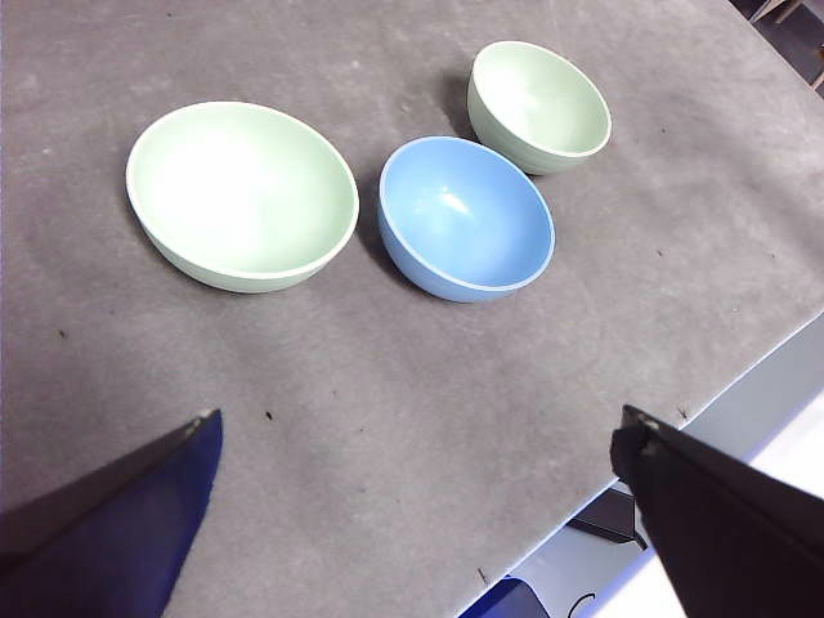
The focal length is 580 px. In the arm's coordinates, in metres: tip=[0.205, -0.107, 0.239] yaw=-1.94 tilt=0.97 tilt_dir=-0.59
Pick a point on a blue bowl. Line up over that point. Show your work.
Blue bowl: pixel (468, 215)
Going straight down, the gripper lands at: (290, 597)
Gap right in the picture ≈ 0.108 m
Gap up in the picture ≈ 0.279 m
Picture right, in the arm's axes = (cos(yaw), sin(yaw)) = (cos(-1.94), sin(-1.94)) = (-0.361, -0.933)
Picture up, in the arm's axes = (-sin(yaw), cos(yaw)) = (0.933, -0.361)
Move = gap right × picture right + gap up × picture up = 0.108 × (-0.361, -0.933) + 0.279 × (0.933, -0.361) = (0.221, -0.201) m
New position = tip + move = (0.205, -0.107) + (0.221, -0.201) = (0.426, -0.308) m
Distance to move = √(0.221² + (-0.201)²) = 0.299 m
Lined up before moving (within 0.02 m)? 0.299 ≥ 0.02, so no
